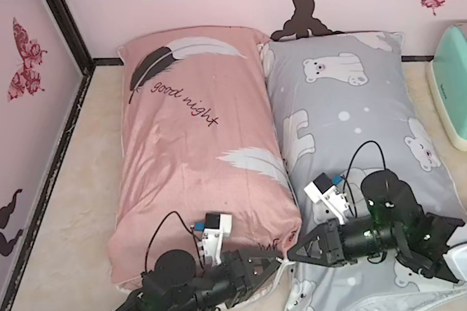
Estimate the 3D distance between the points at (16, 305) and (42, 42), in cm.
56.2
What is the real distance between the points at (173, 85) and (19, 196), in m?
0.400
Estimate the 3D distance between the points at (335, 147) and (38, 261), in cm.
62.2
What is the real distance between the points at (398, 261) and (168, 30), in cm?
82.9
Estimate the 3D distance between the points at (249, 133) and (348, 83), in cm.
23.4
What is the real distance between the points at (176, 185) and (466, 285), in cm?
55.8
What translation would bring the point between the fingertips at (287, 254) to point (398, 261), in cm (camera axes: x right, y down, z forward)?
15.8, -2.3, -10.3
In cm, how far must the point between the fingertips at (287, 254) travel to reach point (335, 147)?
23.2
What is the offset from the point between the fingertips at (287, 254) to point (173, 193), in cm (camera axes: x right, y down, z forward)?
-20.7, -8.3, 8.6
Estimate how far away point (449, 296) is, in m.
0.840
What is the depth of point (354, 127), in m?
0.890
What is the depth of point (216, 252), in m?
0.736
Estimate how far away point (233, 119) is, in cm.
92.7
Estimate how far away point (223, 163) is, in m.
0.860
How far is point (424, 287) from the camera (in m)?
0.835
